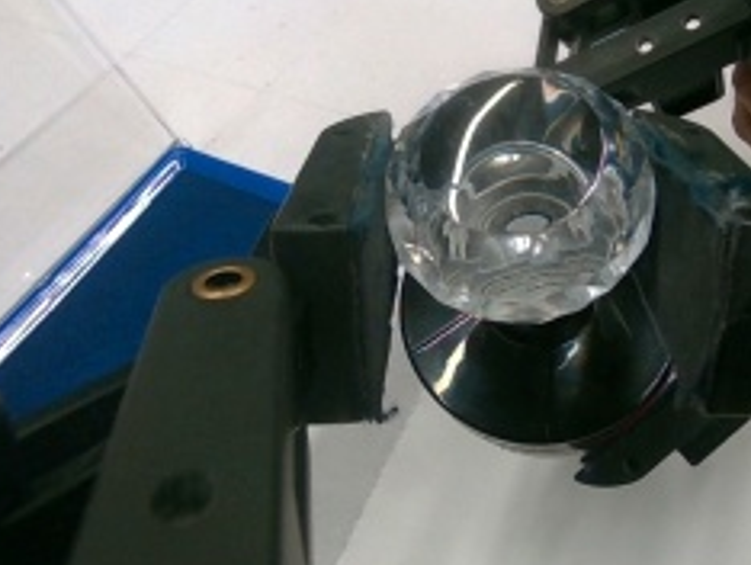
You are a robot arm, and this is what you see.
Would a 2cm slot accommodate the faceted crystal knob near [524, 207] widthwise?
no
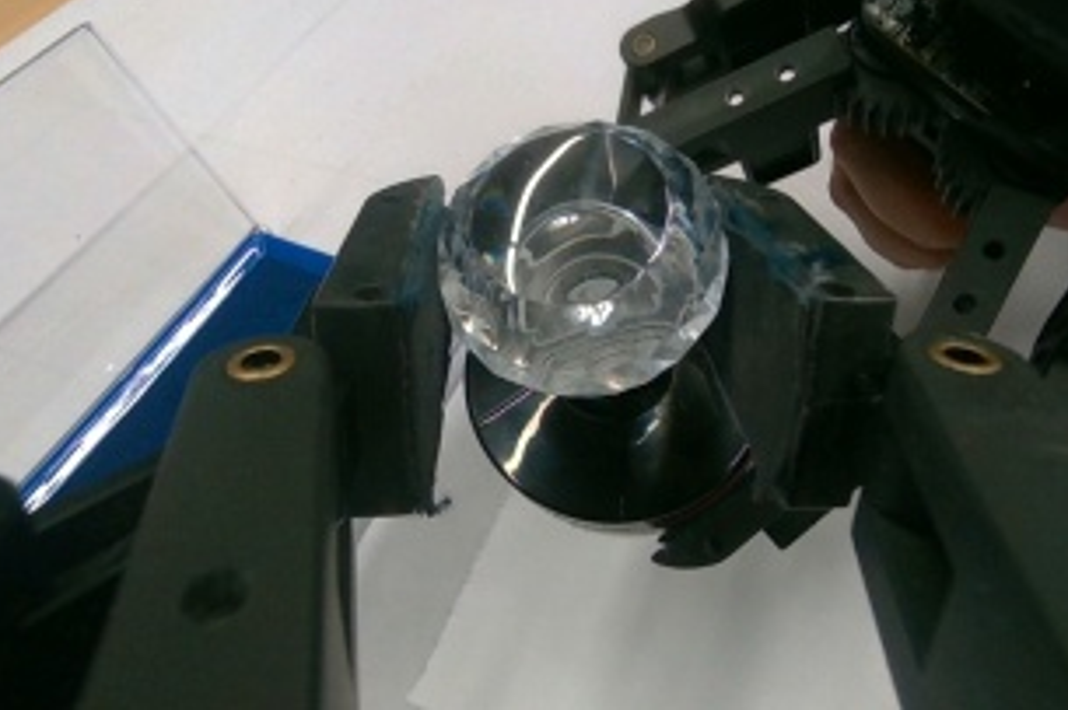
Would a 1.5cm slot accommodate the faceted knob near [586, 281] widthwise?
no
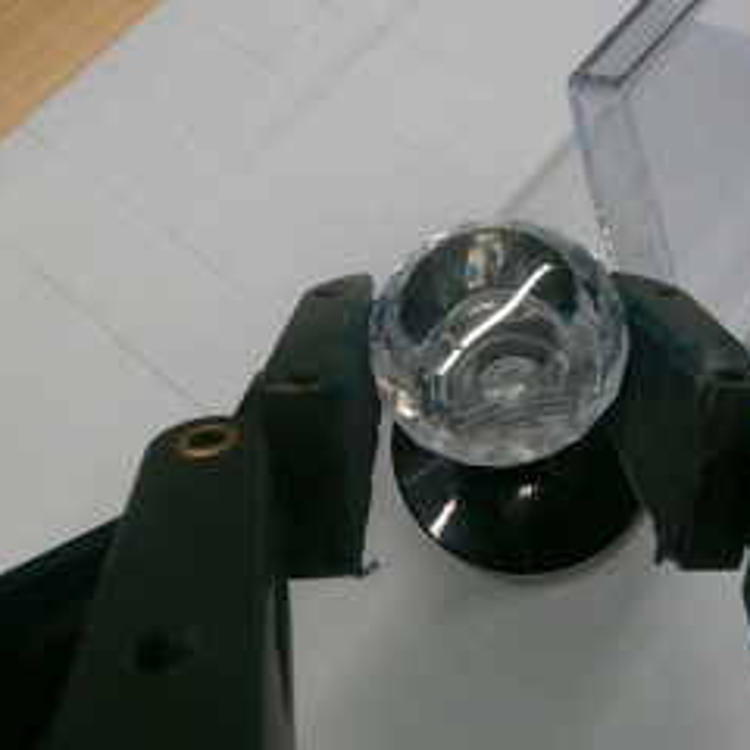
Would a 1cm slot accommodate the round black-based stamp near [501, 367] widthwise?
no
